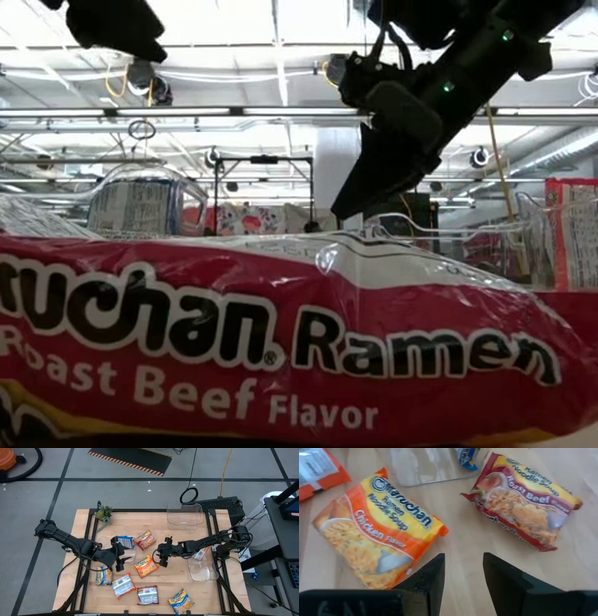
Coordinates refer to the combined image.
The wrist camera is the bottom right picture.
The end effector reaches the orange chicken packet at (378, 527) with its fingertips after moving 8.8 cm left, 0.3 cm up and 6.1 cm forward.
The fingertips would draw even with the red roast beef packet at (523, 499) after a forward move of 8.8 cm.
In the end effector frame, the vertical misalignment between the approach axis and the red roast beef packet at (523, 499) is 3.0 cm up.
